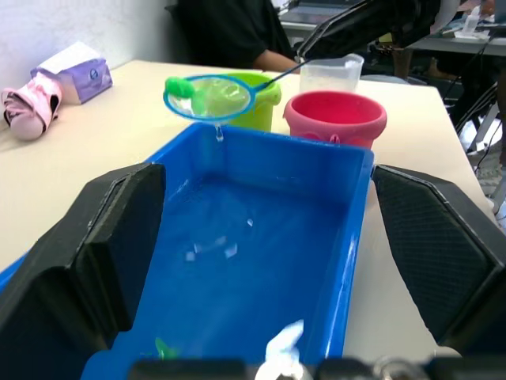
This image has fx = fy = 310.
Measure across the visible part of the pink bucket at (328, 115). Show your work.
Real span ≈ 9.8 cm
Endpoints: (286, 108), (385, 125)
Span in pixels = sqrt((385 - 286)^2 + (125 - 108)^2) = 100 px
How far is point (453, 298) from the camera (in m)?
0.06
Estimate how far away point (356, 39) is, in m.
0.26
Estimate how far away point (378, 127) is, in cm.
30.1
